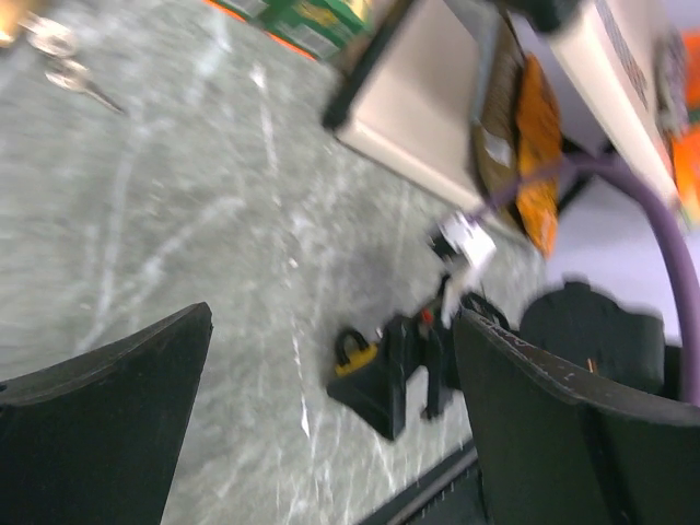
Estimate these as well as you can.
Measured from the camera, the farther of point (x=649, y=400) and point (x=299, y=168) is point (x=299, y=168).
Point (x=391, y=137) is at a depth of 448 mm.
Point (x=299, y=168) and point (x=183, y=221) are 124 mm apart.
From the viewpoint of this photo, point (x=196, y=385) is 137 mm away.
